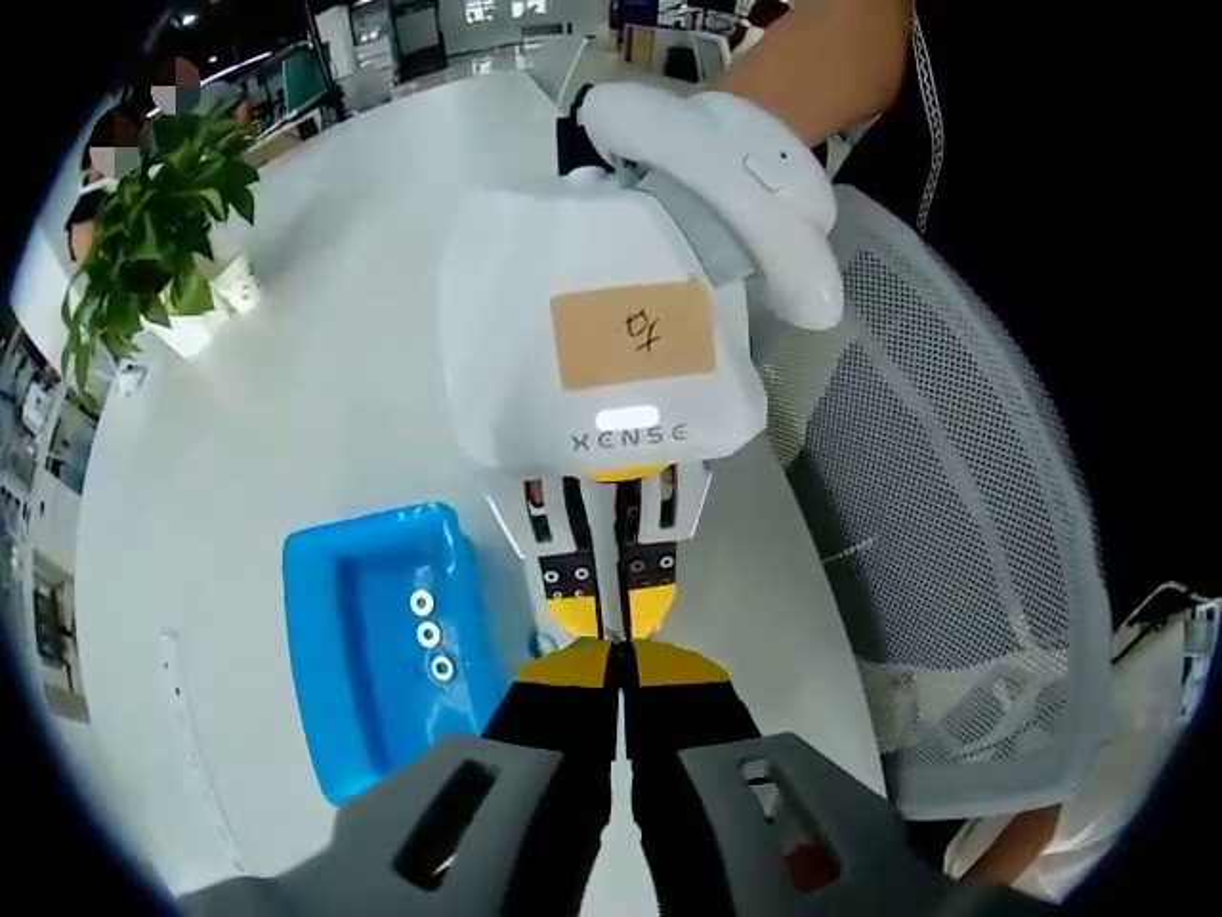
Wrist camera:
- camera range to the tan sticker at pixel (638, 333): 6.2 centimetres.
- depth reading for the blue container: 19.6 centimetres.
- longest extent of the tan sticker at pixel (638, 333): 2.6 centimetres.
